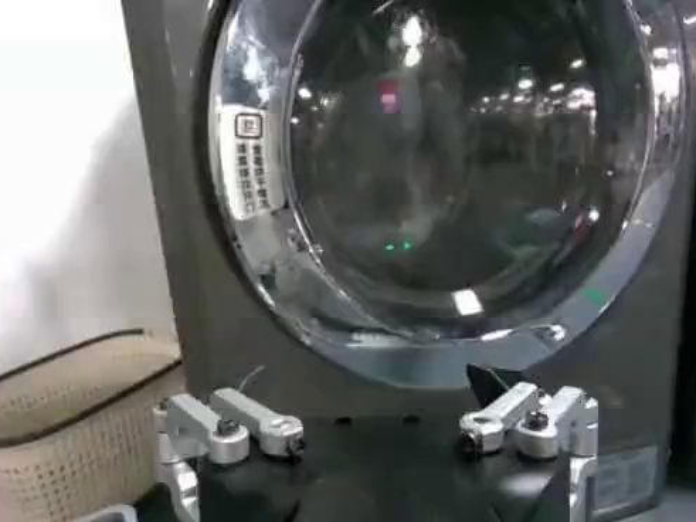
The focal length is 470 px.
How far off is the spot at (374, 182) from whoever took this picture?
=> Depth: 574 mm.
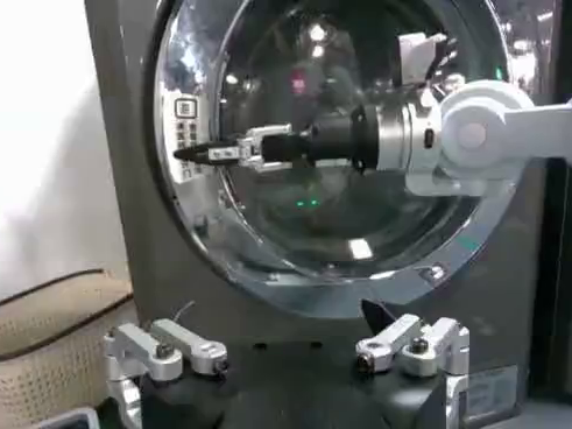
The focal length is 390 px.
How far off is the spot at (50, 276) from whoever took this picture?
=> Depth: 1190 mm.
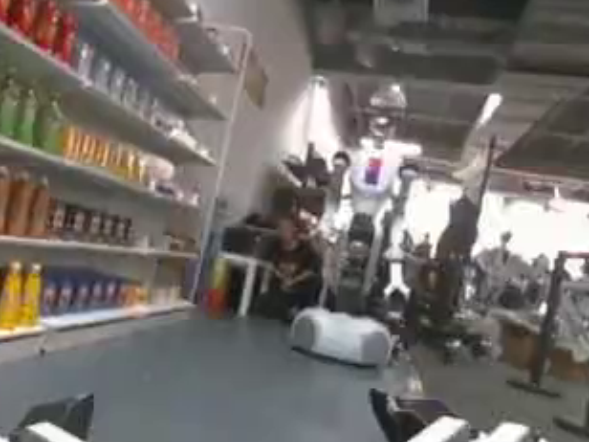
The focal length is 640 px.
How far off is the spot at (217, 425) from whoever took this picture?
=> Depth: 1969 mm.
